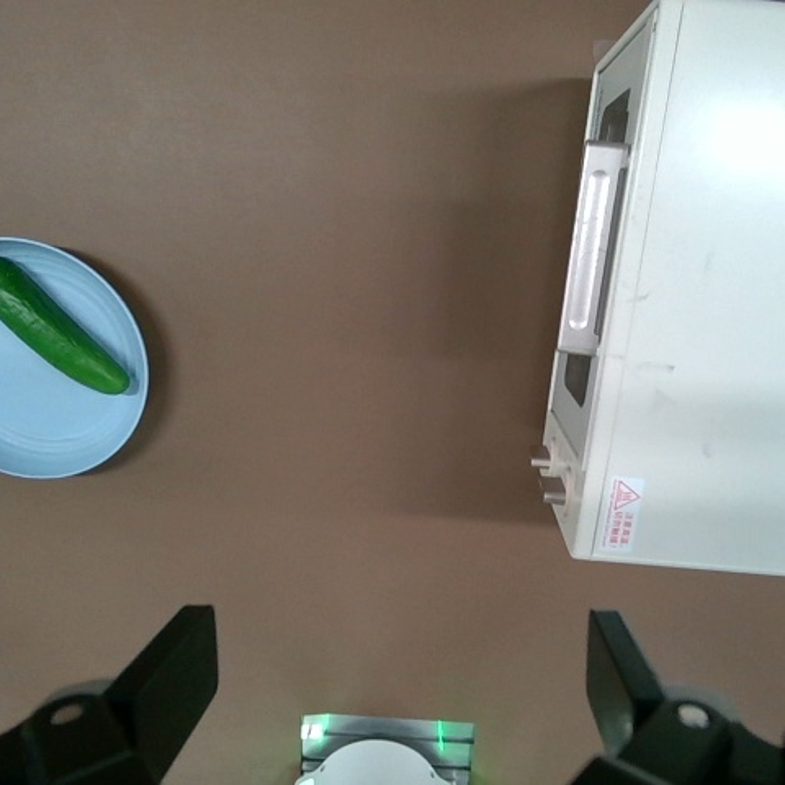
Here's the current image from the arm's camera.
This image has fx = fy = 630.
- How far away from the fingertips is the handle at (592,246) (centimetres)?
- roughly 30.1 cm
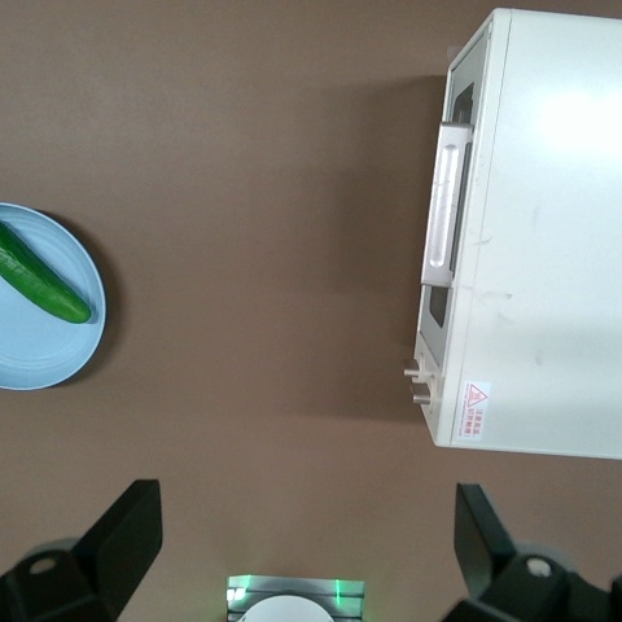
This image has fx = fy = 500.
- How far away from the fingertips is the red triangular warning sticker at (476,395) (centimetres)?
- roughly 30.2 cm
